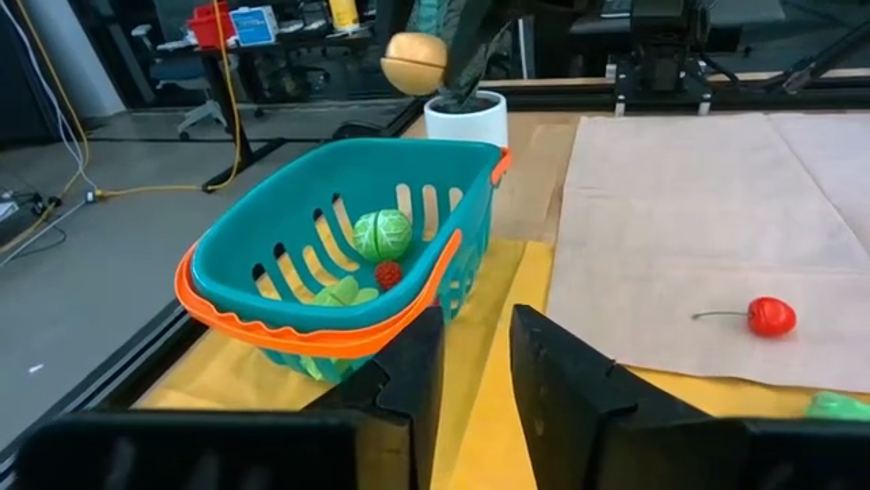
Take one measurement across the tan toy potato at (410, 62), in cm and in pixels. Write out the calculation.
Actual size: about 4.0 cm
Endpoints: (385, 57), (444, 70)
Apparent size = sqrt((444 - 385)^2 + (70 - 57)^2) = 60 px
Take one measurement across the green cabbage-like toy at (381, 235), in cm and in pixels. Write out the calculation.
Actual size: about 5.0 cm
Endpoints: (354, 238), (412, 232)
Apparent size = sqrt((412 - 354)^2 + (238 - 232)^2) = 58 px
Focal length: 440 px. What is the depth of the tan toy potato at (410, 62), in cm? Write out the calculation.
Depth = focal length * actual size / apparent size = 440 * 4.0 / 60 = 29.3 cm
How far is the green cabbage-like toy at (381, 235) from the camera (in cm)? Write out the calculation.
Depth = focal length * actual size / apparent size = 440 * 5.0 / 58 = 37.9 cm
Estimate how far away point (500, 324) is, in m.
0.313
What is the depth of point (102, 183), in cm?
293.8
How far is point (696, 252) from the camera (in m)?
0.353
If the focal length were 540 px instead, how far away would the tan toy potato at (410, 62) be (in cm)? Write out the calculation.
Depth = focal length * actual size / apparent size = 540 * 4.0 / 60 = 36.0 cm
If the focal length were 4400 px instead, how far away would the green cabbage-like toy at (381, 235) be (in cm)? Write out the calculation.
Depth = focal length * actual size / apparent size = 4400 * 5.0 / 58 = 379.3 cm
